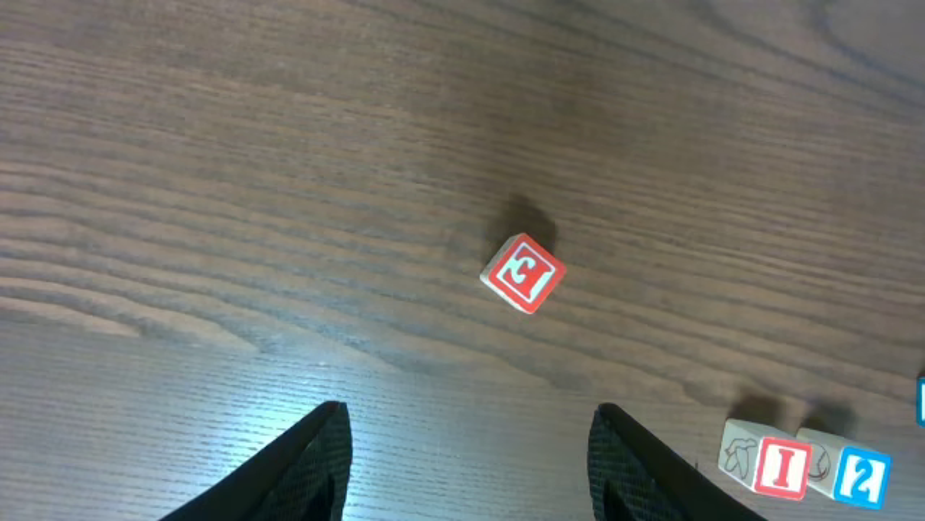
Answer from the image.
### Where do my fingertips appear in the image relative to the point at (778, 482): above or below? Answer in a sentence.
In the image, the fingertips are above the point at (778, 482).

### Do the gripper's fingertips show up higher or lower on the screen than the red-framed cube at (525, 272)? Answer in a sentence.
The gripper's fingertips are lower in the 2D image.

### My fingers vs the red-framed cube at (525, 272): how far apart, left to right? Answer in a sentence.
Centering the tool tip on the red-framed cube at (525, 272) calls for a sideways translation of 30 millimeters right.

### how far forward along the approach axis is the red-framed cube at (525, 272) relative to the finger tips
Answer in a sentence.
Looking down the gripper's axis, the fingertips are behind the red-framed cube at (525, 272) by 136 millimeters.

